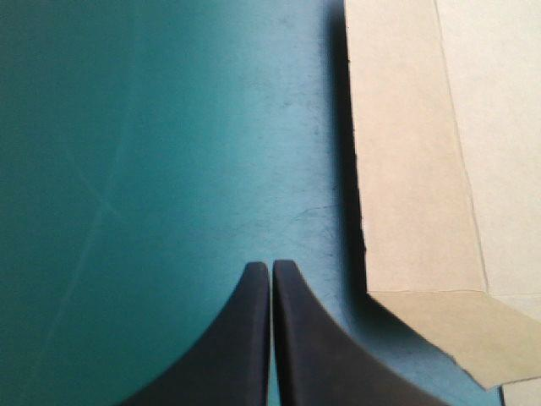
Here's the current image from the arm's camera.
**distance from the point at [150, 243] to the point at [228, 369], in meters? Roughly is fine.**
0.22 meters

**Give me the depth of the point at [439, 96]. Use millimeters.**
324 millimeters

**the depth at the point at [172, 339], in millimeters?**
262 millimeters

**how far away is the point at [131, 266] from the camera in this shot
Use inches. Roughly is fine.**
11 inches

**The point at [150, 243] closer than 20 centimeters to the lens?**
No

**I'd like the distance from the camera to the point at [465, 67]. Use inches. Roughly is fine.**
13 inches

